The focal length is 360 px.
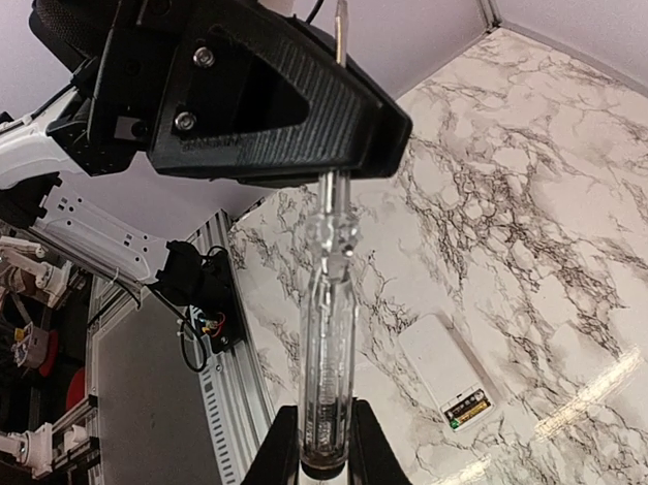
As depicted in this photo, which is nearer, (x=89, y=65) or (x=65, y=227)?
(x=89, y=65)

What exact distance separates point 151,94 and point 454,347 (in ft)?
1.190

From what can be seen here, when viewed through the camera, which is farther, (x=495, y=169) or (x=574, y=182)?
(x=495, y=169)

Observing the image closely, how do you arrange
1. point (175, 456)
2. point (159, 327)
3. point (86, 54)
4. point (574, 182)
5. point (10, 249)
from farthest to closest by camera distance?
point (10, 249) > point (159, 327) > point (175, 456) > point (574, 182) > point (86, 54)

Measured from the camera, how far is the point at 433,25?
0.607 meters

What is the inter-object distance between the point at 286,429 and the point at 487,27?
2.744 feet

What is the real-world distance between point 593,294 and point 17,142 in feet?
1.911

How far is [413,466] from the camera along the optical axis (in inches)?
12.57

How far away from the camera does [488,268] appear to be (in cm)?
38.6

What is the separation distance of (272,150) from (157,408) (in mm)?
642

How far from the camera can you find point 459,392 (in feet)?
1.090

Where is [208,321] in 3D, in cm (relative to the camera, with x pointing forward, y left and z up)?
(53.1, 18.1, -12.5)

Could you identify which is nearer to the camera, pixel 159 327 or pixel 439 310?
pixel 439 310

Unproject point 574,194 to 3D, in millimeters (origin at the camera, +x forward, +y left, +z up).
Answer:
(362, -308, 58)

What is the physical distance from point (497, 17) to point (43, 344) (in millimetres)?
2715

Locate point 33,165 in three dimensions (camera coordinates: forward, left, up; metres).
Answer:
(0.251, 0.271, 0.072)

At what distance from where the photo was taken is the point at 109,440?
0.584m

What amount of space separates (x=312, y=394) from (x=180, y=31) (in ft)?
0.383

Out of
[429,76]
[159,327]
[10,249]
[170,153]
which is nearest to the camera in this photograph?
[170,153]

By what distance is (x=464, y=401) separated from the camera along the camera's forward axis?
32.4 centimetres

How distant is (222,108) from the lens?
0.106m

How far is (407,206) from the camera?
490 mm

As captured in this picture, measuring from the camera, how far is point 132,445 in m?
0.541
